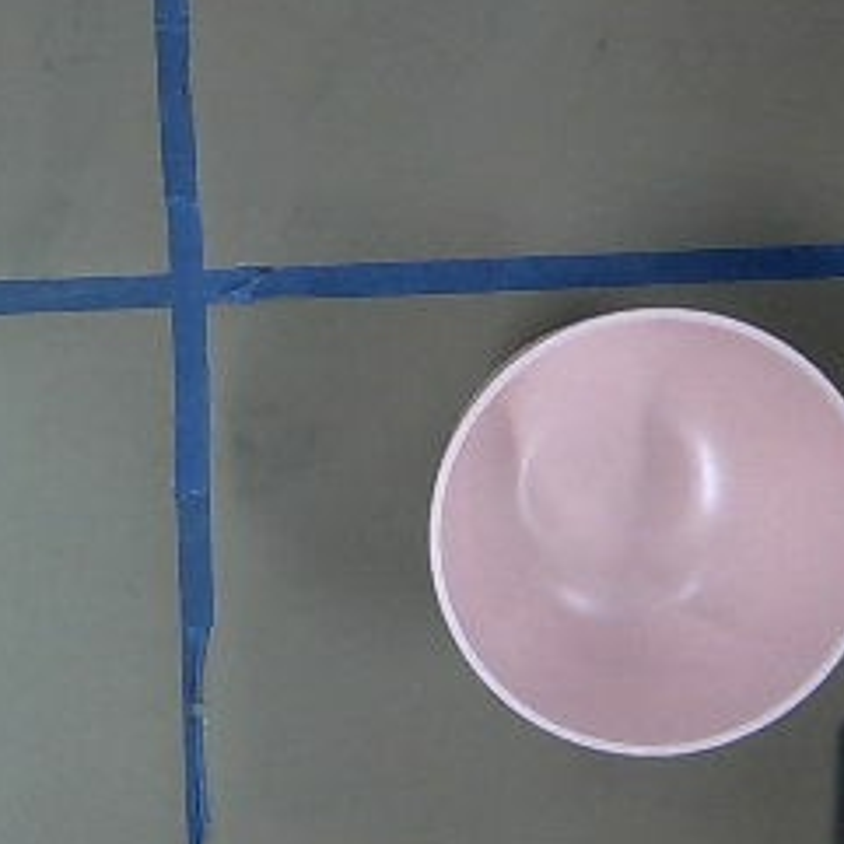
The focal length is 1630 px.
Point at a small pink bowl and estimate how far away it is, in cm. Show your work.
Location: (660, 527)
Edges: (658, 309), (658, 754)
Size in pixels = 754 - 309 = 445 px
Real size: about 12.0 cm
Depth = focal length * real size / size in pixels = 1630 * 12.0 / 445 = 44.0 cm
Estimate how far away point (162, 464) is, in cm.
47.8
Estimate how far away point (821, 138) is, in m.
0.47
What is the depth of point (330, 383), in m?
0.48
